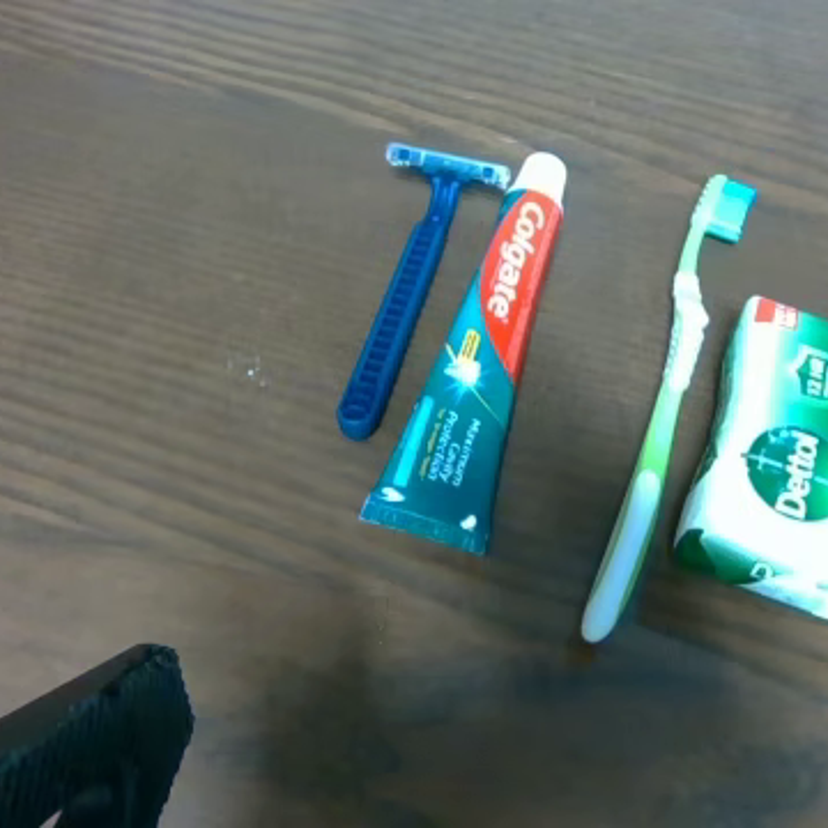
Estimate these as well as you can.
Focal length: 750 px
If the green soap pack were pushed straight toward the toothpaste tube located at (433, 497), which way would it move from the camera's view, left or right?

left

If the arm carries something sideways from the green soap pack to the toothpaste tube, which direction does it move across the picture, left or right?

left

